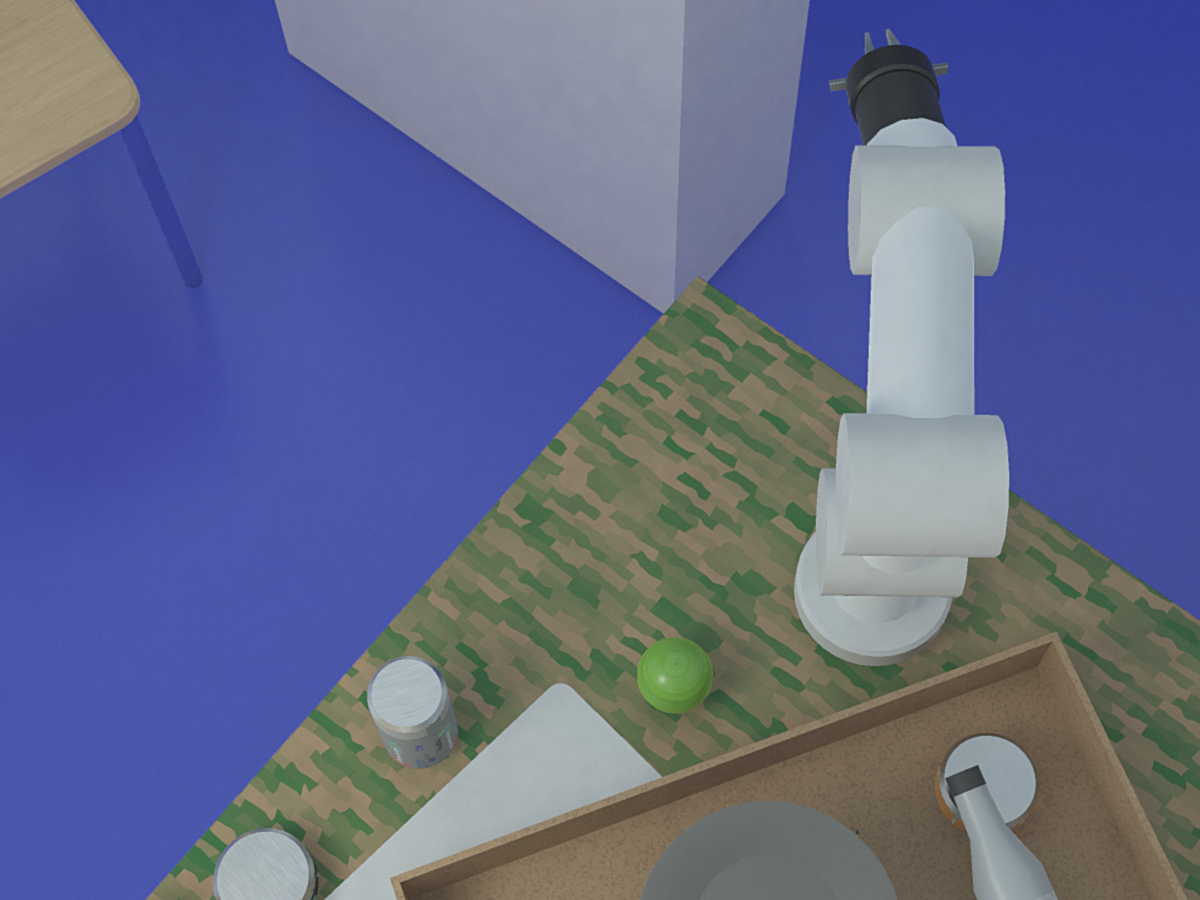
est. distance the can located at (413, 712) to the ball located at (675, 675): 0.23m
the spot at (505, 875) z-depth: 1.72m
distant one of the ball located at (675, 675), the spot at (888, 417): The ball located at (675, 675)
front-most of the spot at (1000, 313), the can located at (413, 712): The can located at (413, 712)
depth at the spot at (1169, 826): 1.74m
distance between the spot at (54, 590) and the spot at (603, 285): 0.88m
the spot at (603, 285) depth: 2.91m
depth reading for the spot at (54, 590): 2.74m
